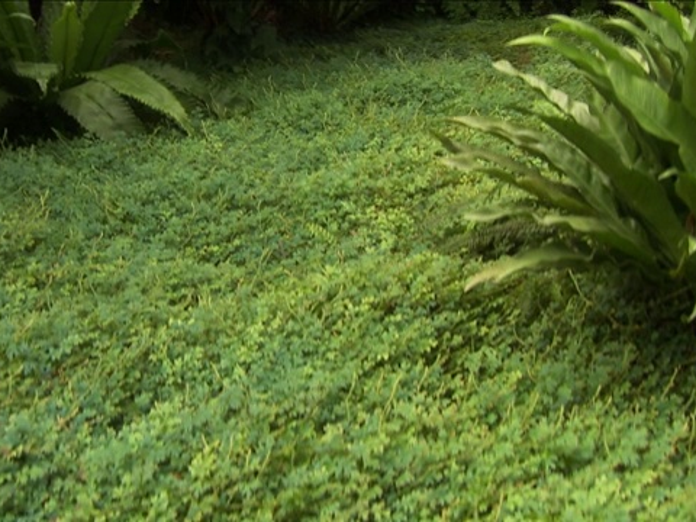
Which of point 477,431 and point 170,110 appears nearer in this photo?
point 477,431

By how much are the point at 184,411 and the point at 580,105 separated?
4.73 feet

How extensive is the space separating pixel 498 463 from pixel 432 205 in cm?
127

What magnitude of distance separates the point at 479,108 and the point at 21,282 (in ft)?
6.72

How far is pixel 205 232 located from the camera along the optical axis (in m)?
2.90

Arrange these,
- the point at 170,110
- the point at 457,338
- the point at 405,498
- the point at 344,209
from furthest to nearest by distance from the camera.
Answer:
the point at 170,110, the point at 344,209, the point at 457,338, the point at 405,498

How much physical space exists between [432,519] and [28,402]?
1.10m

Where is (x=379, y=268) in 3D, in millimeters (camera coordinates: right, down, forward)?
(96, 24, 2580)

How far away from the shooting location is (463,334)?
230 cm

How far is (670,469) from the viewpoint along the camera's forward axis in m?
1.80

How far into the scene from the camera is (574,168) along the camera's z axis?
7.62ft

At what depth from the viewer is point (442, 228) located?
2787 mm

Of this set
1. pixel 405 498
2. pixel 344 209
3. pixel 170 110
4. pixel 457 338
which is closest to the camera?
pixel 405 498

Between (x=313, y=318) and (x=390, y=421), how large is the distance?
0.48 m

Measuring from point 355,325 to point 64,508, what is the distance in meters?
0.87

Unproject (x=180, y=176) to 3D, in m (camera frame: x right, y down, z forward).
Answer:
(-0.63, -0.32, 3.20)

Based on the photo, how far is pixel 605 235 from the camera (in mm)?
2222

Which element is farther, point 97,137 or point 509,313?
point 97,137

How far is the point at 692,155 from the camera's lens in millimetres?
2073

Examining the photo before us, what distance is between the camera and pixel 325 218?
9.67 ft

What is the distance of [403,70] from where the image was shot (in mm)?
4257

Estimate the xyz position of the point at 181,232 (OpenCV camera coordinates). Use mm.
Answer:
(-566, -97, 2919)

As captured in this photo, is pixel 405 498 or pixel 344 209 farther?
pixel 344 209
